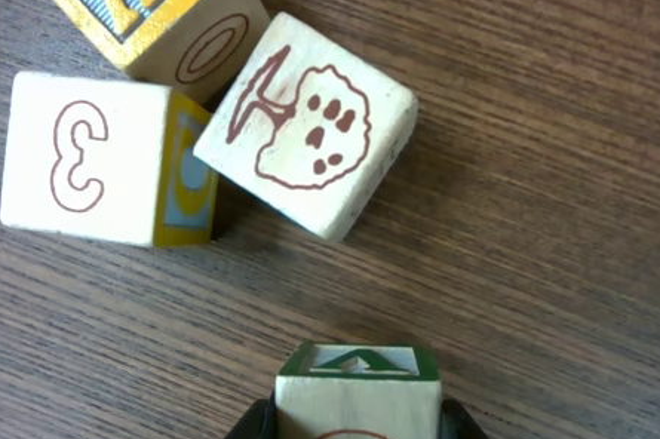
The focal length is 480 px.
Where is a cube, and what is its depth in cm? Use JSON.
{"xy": [307, 135], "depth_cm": 8.7}
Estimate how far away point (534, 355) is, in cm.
11.6
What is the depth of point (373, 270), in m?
0.12
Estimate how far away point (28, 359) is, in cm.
12.1
